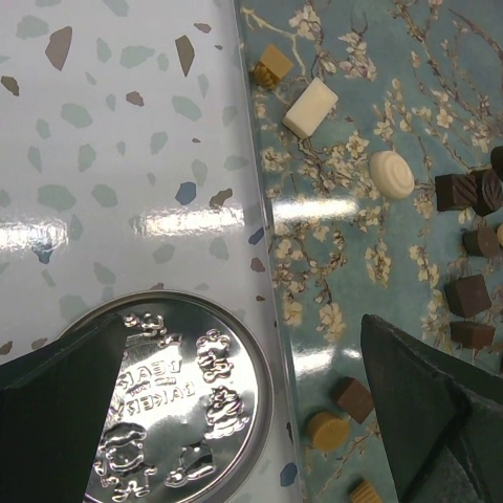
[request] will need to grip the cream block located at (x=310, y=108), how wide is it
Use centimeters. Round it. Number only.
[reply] 2
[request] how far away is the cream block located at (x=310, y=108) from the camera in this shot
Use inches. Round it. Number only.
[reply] 10
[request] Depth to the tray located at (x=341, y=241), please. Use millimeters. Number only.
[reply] 284
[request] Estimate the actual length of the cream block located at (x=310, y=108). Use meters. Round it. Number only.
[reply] 0.04
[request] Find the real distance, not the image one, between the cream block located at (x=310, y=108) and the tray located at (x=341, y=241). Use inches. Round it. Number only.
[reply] 4
